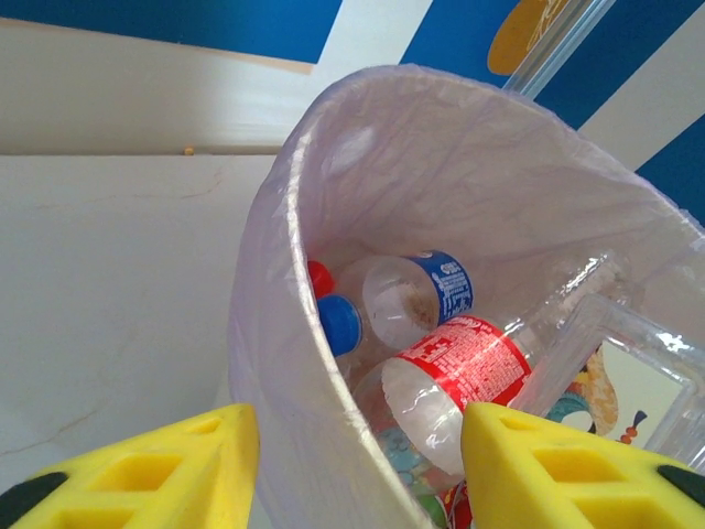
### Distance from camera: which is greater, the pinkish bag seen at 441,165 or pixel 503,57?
pixel 503,57

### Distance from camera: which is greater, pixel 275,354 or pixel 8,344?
pixel 8,344

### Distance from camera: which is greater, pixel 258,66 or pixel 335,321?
pixel 258,66

